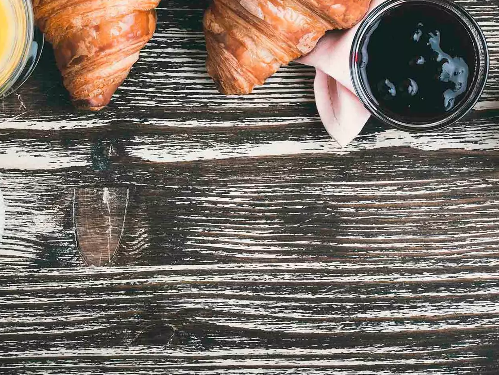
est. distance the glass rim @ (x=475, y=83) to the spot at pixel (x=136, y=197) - 8 inches
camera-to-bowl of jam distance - 18 inches
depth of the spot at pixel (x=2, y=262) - 21 inches
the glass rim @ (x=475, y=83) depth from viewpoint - 18 inches
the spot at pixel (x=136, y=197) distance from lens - 21 inches
